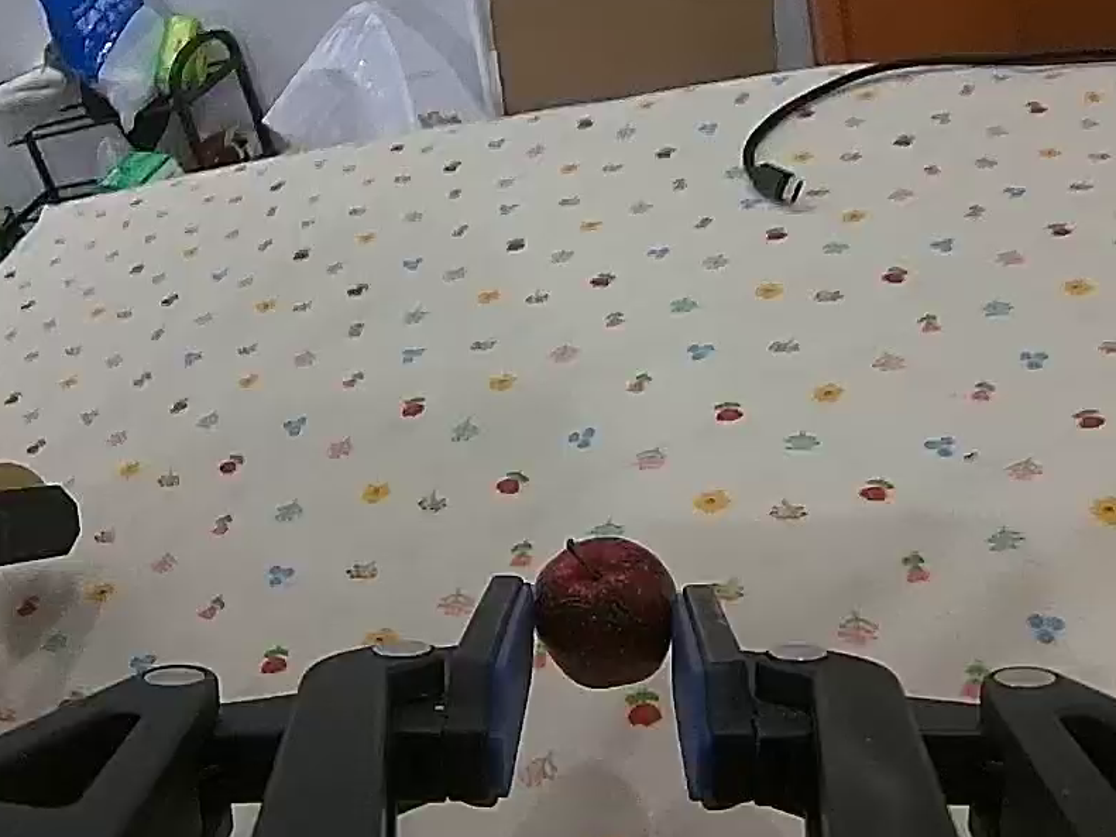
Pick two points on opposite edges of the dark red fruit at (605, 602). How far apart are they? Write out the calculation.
Actual size ≈ 2.0 cm
Edges: (605, 538), (605, 686)
Apparent size = 686 - 538 = 148 px
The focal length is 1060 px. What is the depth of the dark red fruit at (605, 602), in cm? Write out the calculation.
Distance from the camera = focal length * actual size / apparent size = 1060 * 2.0 / 148 = 14.3 cm
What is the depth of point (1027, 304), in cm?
27.2
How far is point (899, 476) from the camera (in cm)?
23.1
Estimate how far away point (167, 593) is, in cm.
24.8
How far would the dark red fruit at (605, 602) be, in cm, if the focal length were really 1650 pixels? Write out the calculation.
Distance from the camera = focal length * actual size / apparent size = 1650 * 2.0 / 148 = 22.3 cm
